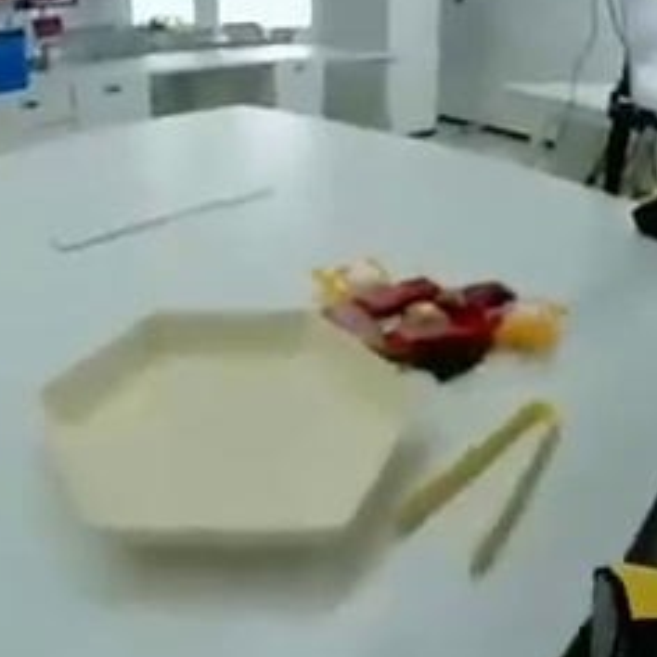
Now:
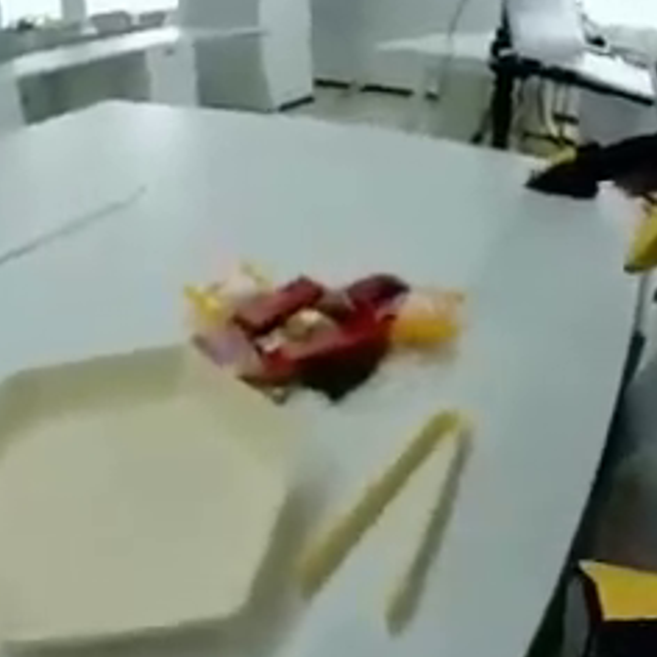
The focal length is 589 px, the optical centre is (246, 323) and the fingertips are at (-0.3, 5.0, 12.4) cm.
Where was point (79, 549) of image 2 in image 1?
[199, 465]
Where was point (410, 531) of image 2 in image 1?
[498, 496]
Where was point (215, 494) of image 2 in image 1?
[329, 437]
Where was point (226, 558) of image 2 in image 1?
[334, 487]
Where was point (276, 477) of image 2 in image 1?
[390, 425]
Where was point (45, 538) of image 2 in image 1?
[169, 453]
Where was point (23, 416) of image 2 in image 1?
[157, 350]
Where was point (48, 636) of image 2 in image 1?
[163, 529]
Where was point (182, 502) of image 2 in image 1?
[298, 440]
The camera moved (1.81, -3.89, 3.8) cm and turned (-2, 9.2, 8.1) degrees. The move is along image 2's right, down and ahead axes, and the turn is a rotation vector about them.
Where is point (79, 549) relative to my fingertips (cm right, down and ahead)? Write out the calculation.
Same point in image 1: (199, 465)
Lens distortion: too large to triangulate
Depth by eye ≈ 27.1 cm
Right of the camera ≈ -8.4 cm
Down from the camera ≈ 11.3 cm
From the fingertips = (right, down, depth) - fingertips = (-8.4, 11.3, 27.1) - (-0.3, 5.0, 12.4) = (-8.1, 6.3, 14.7) cm
Between the fingers? no
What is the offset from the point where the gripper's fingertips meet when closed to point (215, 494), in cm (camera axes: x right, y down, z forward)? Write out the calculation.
Same point in image 1: (329, 437)
Lens distortion: small
Corrected for the turn = (329, 437) rotated by (2, -9.2, -8.1) degrees = (247, 409)
Disparity in y = 409 - 494 = -85 px
Pixels from centre = 409 - 323 = 86 px
Depth = (focal length · move down - pixels from centre · move ahead) / disparity = (589 · (-3.89) - 86 · 3.8) / (-85) = (-2291.21 - 326.8) / (-85) = -2618.01 / (-85) = 30.8 cm
Right of the camera ≈ -1.7 cm
Down from the camera ≈ 9.2 cm
From the fingertips = (right, down, depth) - fingertips = (-1.7, 9.2, 30.8) - (-0.3, 5.0, 12.4) = (-1.4, 4.2, 18.4) cm
Between the fingers? no
